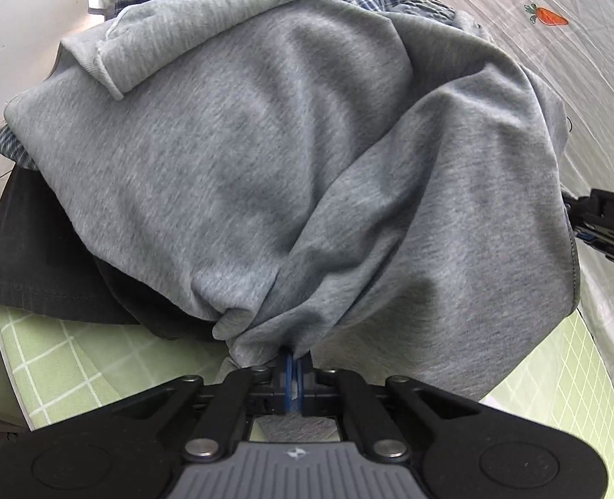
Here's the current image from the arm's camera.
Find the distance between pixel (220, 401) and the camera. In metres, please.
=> Depth: 0.081 m.
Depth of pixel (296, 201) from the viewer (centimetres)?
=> Pixel (296, 201) sits about 13.8 cm away.
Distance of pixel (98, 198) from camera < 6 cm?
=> No
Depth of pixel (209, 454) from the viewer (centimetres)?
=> The depth is 5.6 cm.
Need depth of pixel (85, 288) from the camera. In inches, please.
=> 7.3 in from the camera.
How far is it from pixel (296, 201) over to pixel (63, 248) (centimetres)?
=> Roughly 17.7 cm.
